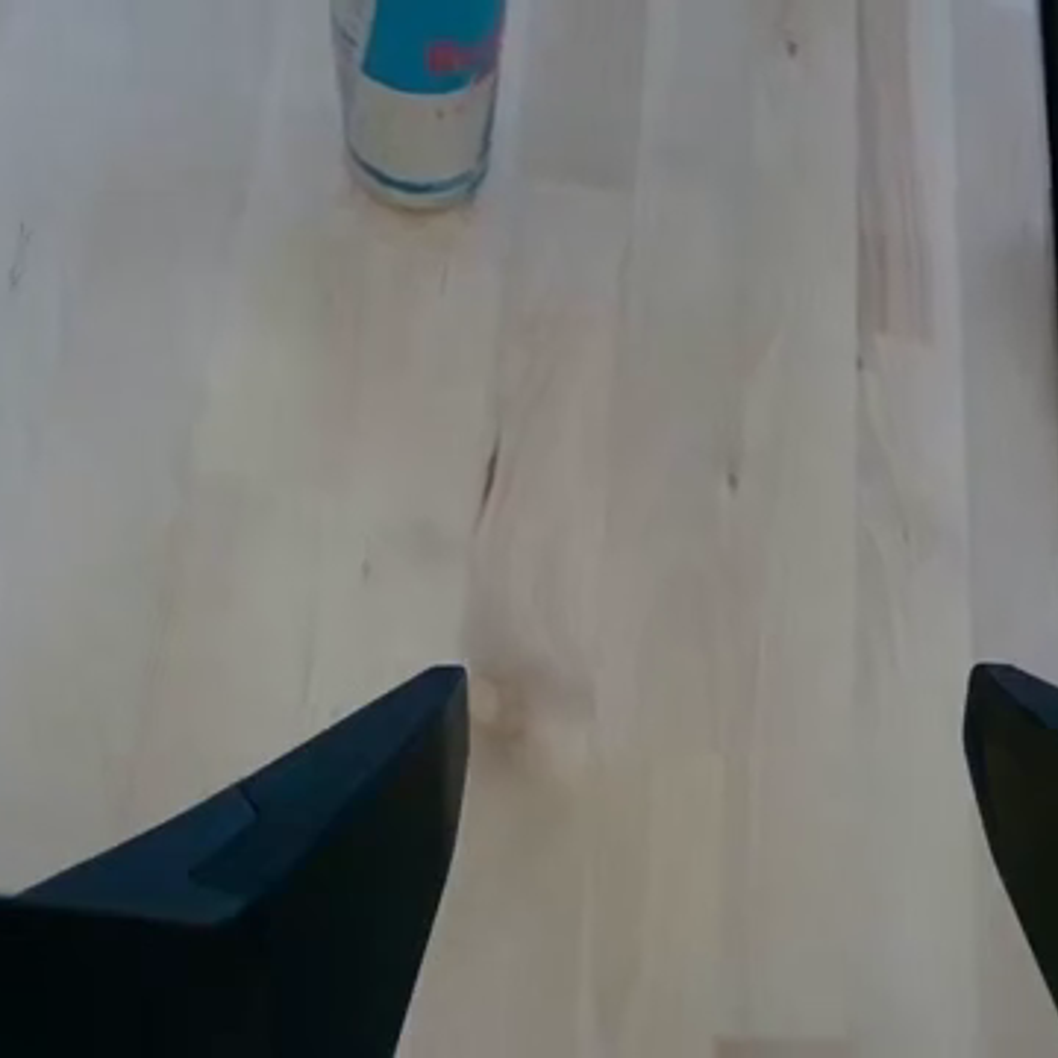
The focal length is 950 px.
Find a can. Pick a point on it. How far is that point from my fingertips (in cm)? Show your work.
Where the fingertips would meet: pixel (708, 705), depth ≈ 11.0 cm
Can: pixel (418, 45), depth ≈ 27.6 cm
Forward = object depth − fingertip depth = 27.6 − 11.0 = 16.6 cm
Right of the fingertips ≈ -6.9 cm
Down from the fingertips ≈ -16.3 cm
Total distance = √(forward² + right² + down²) = √(16.6² + (-6.9)² + (-16.3)²) = 24.3 cm
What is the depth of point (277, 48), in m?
0.353
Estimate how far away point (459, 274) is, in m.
0.347
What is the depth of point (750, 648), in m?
0.338
